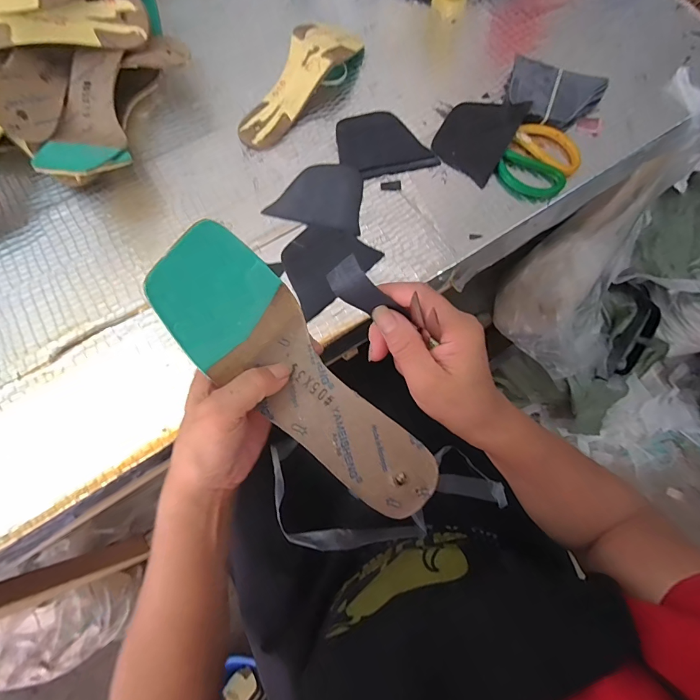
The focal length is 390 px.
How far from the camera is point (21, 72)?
0.427 metres

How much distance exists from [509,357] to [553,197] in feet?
2.112

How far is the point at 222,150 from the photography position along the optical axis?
493 millimetres

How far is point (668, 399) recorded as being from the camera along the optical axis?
1.130 meters

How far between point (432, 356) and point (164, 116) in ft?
1.621

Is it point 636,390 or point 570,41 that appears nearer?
point 570,41

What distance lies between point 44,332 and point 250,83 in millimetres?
420

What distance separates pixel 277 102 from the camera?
50.0 cm

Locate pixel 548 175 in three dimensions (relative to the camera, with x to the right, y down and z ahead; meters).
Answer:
(0.245, -0.214, 0.481)

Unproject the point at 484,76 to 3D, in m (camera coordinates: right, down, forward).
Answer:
(0.187, -0.378, 0.540)

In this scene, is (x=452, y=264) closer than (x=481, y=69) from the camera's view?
Yes

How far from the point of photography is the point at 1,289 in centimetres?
43.3

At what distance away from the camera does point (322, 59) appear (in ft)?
1.595

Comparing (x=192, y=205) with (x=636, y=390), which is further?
(x=636, y=390)

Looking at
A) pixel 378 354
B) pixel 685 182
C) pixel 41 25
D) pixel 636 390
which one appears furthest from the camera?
pixel 636 390

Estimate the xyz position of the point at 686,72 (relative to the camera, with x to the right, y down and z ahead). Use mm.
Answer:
(445, -367, 516)

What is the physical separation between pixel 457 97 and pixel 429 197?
0.586ft

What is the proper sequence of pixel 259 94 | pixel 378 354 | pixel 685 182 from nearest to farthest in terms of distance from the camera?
pixel 378 354
pixel 259 94
pixel 685 182

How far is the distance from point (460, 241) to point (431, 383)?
25.1 centimetres

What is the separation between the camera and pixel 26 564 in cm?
75.9

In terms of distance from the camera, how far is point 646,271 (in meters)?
0.850

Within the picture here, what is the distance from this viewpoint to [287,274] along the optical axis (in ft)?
1.451

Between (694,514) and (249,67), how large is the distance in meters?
1.458
